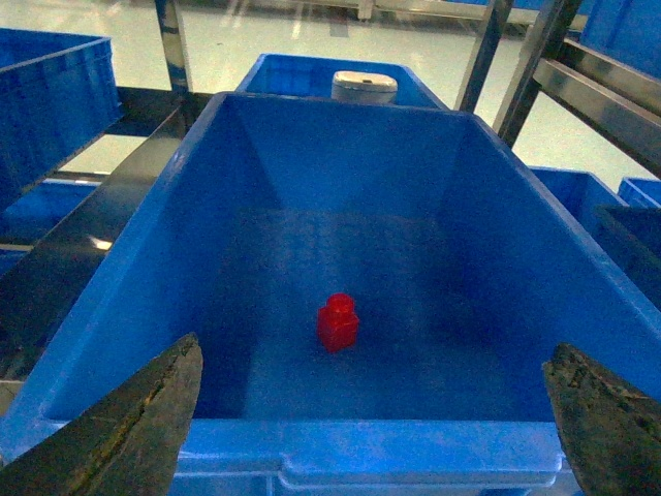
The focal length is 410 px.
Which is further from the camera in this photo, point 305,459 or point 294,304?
point 294,304

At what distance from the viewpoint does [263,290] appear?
495mm

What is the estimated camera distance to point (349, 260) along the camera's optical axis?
1.839 ft

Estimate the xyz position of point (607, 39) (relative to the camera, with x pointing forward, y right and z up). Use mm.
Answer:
(864, 574, 462)

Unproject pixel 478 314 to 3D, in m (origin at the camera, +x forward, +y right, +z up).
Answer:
(0.490, 0.169, -0.069)

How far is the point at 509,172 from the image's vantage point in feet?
1.477

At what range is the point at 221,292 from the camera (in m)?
0.486

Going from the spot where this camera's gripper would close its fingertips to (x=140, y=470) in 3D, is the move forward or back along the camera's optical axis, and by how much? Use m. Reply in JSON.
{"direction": "back", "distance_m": 0.028}

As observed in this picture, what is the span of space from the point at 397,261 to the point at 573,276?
26.3 centimetres

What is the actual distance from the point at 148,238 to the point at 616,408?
10.90 inches

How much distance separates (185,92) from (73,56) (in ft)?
0.723

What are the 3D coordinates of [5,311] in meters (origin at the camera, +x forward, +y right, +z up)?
(0.394, -0.319, -0.052)

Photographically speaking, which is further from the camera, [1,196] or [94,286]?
[1,196]

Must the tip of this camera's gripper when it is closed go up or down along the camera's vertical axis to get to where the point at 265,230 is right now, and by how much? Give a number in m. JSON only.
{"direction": "up", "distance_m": 0.061}

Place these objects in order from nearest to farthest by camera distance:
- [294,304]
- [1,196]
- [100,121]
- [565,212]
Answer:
[565,212], [294,304], [1,196], [100,121]

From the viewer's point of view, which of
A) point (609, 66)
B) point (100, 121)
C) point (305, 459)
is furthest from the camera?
point (100, 121)

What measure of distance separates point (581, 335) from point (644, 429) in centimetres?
28.1

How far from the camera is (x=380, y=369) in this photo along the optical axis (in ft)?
1.367

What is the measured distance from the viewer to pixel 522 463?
17.4 cm

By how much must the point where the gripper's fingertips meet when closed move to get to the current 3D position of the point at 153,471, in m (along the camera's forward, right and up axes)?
(-0.024, -0.044, -0.018)

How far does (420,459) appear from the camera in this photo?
0.561 ft

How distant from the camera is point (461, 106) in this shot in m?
0.960

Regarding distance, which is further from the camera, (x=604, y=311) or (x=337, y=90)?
(x=337, y=90)

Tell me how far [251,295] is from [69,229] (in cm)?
24.4

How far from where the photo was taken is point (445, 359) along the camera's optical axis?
0.436 meters

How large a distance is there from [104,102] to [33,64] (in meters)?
0.234

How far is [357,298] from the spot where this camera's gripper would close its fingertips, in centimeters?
40.0
